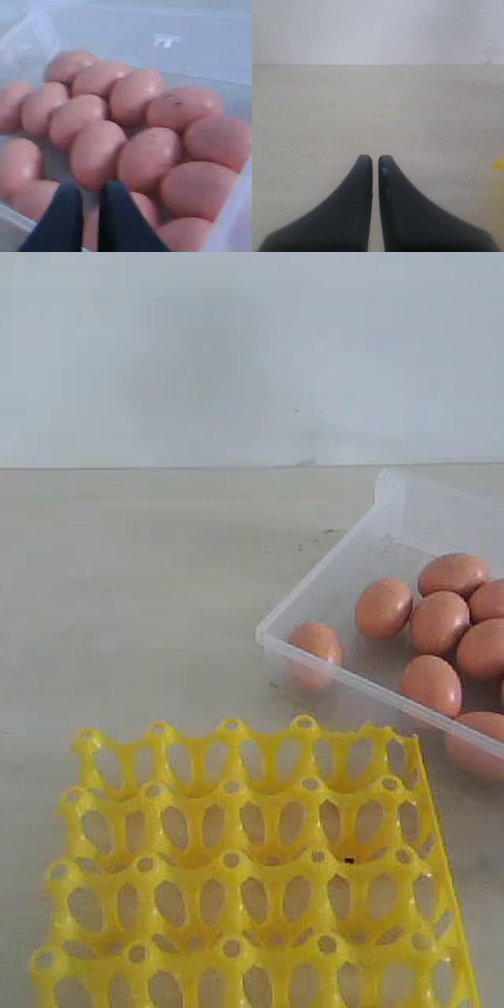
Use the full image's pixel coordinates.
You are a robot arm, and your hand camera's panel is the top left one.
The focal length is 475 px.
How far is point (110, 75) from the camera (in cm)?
42.9
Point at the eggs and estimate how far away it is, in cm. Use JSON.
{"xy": [98, 153], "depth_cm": 35.5}
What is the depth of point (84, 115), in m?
0.398
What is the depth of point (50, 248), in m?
0.084
